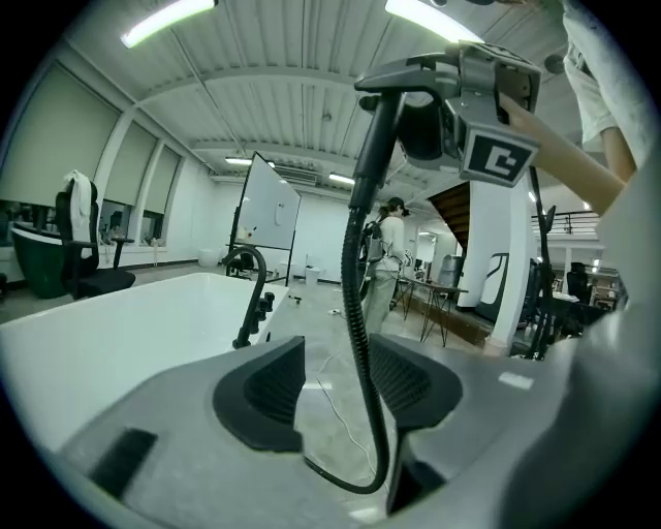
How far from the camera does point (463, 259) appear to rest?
333.2 cm

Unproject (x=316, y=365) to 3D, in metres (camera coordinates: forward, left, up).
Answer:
(1.124, 0.153, -0.841)

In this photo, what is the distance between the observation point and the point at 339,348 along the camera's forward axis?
141.2 cm

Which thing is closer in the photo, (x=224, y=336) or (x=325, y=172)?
(x=224, y=336)

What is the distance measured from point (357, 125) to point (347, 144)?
519 mm

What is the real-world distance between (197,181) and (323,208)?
357.6cm

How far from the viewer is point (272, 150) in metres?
2.614

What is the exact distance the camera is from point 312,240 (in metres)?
4.437

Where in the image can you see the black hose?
[358, 311]

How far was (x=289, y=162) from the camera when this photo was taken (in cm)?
332.6

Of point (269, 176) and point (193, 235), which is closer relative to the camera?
point (269, 176)

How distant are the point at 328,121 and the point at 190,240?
426.5 cm

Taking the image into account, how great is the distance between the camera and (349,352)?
136.8 cm

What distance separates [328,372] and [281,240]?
166.2 centimetres

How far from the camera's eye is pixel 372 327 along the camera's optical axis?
1475mm

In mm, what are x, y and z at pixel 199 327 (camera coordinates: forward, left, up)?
(876, 986, -477)

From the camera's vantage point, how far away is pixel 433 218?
4.587 metres

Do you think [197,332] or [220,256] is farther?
[220,256]

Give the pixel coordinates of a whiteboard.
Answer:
[271, 212]

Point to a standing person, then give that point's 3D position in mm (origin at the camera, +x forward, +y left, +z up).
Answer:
[387, 253], at (1359, -469, 71)
